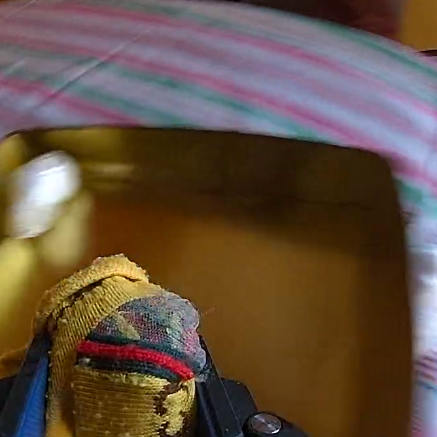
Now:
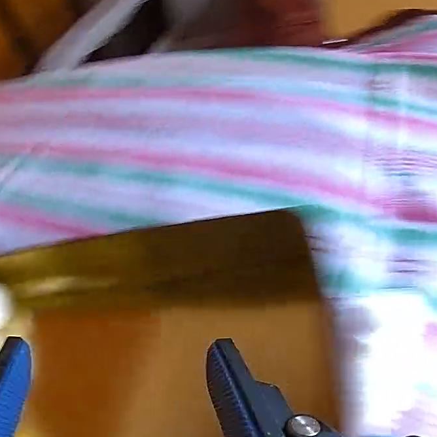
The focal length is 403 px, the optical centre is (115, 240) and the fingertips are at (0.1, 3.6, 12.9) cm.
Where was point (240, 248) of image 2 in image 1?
[314, 179]
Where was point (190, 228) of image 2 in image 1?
[275, 144]
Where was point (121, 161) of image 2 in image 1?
[202, 83]
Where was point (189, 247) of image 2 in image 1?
[266, 165]
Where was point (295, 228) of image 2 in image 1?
[380, 168]
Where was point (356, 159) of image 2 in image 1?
[421, 145]
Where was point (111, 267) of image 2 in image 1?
[183, 166]
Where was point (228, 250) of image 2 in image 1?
[302, 178]
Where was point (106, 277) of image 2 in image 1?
[175, 175]
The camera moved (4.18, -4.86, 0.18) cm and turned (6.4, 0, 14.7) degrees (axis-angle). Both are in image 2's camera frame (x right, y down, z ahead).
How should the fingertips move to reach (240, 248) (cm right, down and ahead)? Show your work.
Match in image 1: (314, 179)
Lens distortion: too large to triangulate
Depth ≈ 23.0 cm
Right of the camera ≈ 7.4 cm
Down from the camera ≈ 0.5 cm
From the fingertips = (right, down, depth) − fingertips = (7.4, 0.5, 23.0) − (0.1, 3.6, 12.9) = (7.3, -3.1, 10.1) cm
Between the fingers? no
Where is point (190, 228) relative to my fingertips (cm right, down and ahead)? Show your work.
Match in image 1: (275, 144)
Lens distortion: too large to triangulate
Depth ≈ 22.8 cm
Right of the camera = (x − centre x) × depth / focal length = (190 − 115) × 22.8 / 403 = 4.2 cm
Down from the camera = (y − centre y) × depth / focal length = (228 − 240) × 22.8 / 403 = -0.7 cm
From the fingertips = (right, down, depth) − fingertips = (4.2, -0.7, 22.8) − (0.1, 3.6, 12.9) = (4.1, -4.3, 9.9) cm
Between the fingers? no
